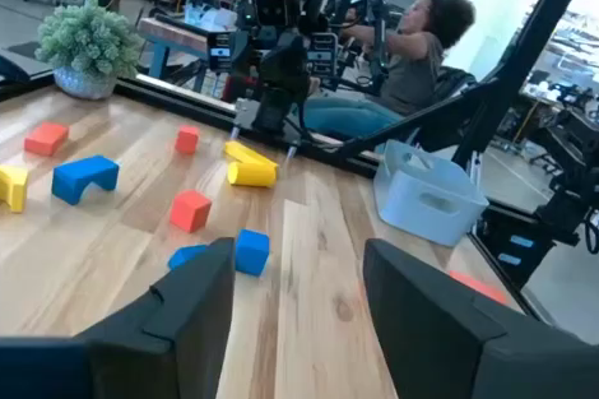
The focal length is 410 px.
<question>I'm about to grab the red-orange cube located at column 191, row 203. How wide is it? Reply in plain English.</question>
<answer>Just about 3.6 cm.</answer>
<question>I'd like to know the distance between the blue block located at column 94, row 170 and the red-orange cube located at column 191, row 203. Reply in plain English.</question>
<answer>Approximately 10.3 cm.</answer>
